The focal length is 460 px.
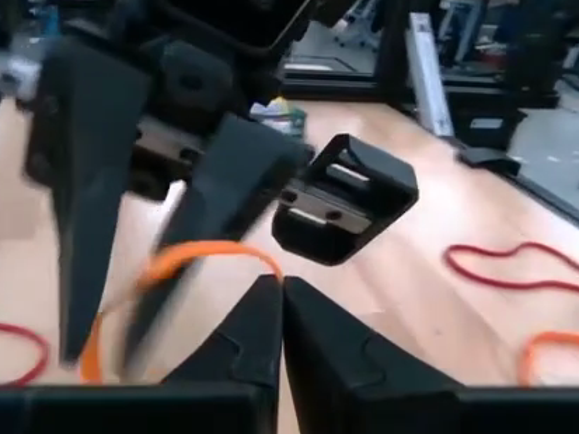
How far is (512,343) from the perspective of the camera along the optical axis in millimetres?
237

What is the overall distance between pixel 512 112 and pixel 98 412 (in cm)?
71.9

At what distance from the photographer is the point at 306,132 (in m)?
0.459

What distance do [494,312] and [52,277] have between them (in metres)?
0.234

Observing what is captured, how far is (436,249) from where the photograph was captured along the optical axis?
0.997 feet

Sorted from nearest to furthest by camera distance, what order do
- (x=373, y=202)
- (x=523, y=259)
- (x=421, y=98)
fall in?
1. (x=373, y=202)
2. (x=523, y=259)
3. (x=421, y=98)

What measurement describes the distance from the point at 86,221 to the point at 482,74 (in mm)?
679

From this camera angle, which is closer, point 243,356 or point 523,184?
point 243,356

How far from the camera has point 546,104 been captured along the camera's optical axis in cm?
68.2

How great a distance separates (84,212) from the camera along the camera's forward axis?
0.365ft

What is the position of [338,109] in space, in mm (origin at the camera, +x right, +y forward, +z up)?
(55, 540, 125)

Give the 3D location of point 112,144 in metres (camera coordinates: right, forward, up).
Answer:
(-0.049, 0.120, 0.020)

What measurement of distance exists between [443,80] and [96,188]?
0.596 metres

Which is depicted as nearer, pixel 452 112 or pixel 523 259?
pixel 523 259

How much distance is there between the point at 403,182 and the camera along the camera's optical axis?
0.529 feet

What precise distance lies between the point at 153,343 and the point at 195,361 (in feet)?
0.472

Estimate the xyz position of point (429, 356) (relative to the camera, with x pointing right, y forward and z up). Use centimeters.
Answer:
(6.5, 21.9, -6.5)

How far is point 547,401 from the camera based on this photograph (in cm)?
3.7

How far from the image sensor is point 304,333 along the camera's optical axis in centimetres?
8.0

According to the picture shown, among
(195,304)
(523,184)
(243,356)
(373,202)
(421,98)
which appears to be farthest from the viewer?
(421,98)

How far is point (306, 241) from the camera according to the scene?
19.4cm

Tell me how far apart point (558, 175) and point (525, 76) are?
198.3 cm

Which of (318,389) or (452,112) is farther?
(452,112)
